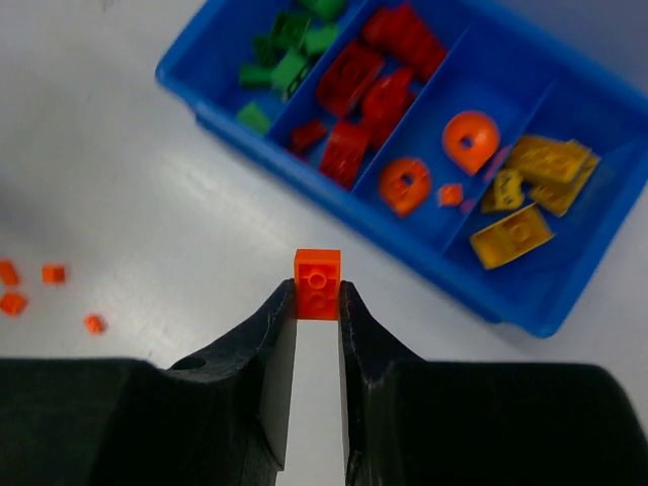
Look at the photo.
Who's closer to the camera, the spot at pixel (x=546, y=195) or the spot at pixel (x=25, y=398)?
=> spot at pixel (x=25, y=398)
Guess how far the spot at pixel (x=467, y=206) is from the lens. In centimeters, please. Leave out the unit.
=> 32.7
I'd like the distance from the camera to the spot at pixel (x=57, y=27). In centimeters, please. Leave out the unit.
=> 38.9
Of the two, the spot at pixel (x=193, y=296) and the spot at pixel (x=273, y=346), which is closest to the camera?
=> spot at pixel (x=273, y=346)
Find the depth of the spot at pixel (x=281, y=106). In centimeters, please. Leave out the unit.
=> 37.4
how far the spot at pixel (x=193, y=296) from the spot at pixel (x=25, y=398)
In centimeters, please. Leave out the unit.
=> 34.2
The spot at pixel (x=57, y=27) and the spot at pixel (x=281, y=106): distance (centimeters)? Leave out the unit.
=> 24.0
